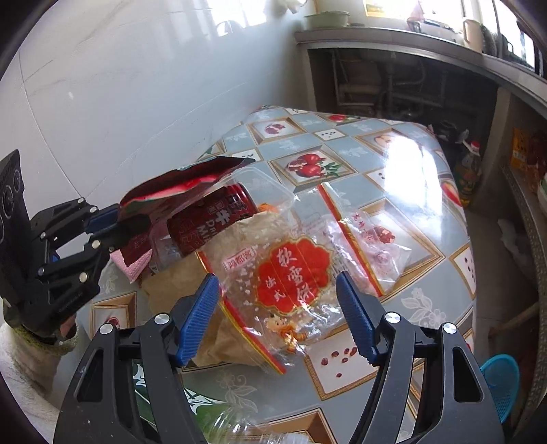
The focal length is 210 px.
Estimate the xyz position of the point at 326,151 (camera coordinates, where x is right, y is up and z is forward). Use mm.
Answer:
(98, 152, 412)

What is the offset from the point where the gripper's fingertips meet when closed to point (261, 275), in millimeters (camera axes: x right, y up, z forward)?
(-16, -6, 45)

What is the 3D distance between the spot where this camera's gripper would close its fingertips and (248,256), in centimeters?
5.5

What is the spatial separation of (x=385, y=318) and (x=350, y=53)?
1.546 m

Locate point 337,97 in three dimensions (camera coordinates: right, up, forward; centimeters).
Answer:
(42.4, 92.2, 128.6)

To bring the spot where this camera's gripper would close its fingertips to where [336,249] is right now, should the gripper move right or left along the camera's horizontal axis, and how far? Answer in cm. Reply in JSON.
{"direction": "right", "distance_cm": 5.5}

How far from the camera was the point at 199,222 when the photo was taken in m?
0.195

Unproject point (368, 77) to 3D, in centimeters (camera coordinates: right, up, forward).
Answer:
(61.3, 101.7, 108.7)

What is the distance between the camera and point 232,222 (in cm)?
19.7

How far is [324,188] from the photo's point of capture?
0.223 meters

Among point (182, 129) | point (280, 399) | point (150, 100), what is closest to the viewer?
point (280, 399)

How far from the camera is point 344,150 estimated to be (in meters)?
0.404

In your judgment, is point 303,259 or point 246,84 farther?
point 246,84

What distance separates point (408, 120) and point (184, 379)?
153.5cm

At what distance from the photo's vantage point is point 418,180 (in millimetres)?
303

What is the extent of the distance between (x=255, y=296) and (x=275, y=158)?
0.325 m

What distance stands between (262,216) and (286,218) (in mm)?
23

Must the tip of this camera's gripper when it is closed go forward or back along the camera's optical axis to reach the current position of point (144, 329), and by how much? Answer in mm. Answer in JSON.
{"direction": "back", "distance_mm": 68}

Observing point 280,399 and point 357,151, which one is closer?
point 280,399

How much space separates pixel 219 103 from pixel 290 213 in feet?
1.663

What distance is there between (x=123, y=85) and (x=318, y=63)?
1072 mm

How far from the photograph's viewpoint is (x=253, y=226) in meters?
0.188

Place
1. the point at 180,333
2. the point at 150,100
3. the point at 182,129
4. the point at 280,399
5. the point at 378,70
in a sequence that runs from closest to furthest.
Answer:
1. the point at 180,333
2. the point at 280,399
3. the point at 150,100
4. the point at 182,129
5. the point at 378,70

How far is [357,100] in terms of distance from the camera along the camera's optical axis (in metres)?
1.237

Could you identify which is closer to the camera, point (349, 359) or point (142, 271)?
point (349, 359)

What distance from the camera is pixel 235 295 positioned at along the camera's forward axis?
0.545 ft

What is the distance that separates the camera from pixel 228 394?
0.161 metres
